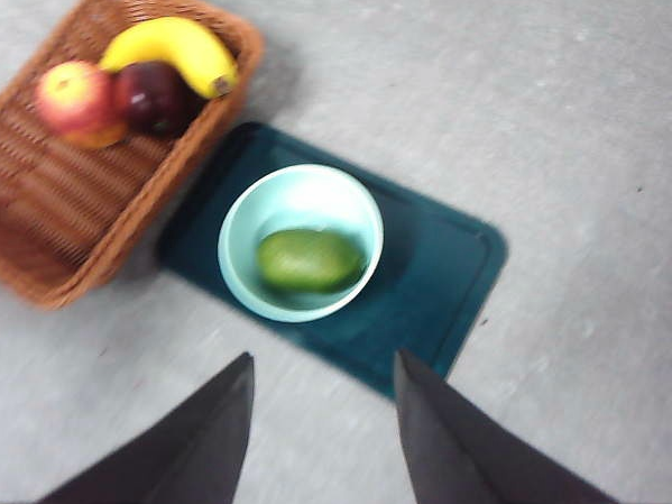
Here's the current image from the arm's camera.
From the viewpoint of someone looking out from the camera, is the yellow banana near x=172, y=49 on their right or left?
Answer: Left
If the two vertical halves of the frame changed places, would the yellow banana near x=172, y=49 be found to the left of the centre line?
Answer: No
